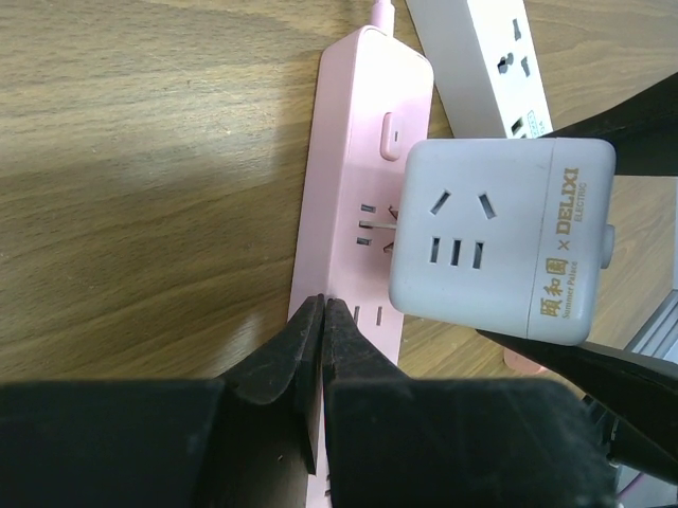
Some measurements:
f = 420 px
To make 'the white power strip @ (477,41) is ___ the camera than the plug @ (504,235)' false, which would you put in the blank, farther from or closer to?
Closer to
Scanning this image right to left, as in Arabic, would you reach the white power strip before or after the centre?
Before
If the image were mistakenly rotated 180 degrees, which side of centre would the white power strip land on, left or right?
Left
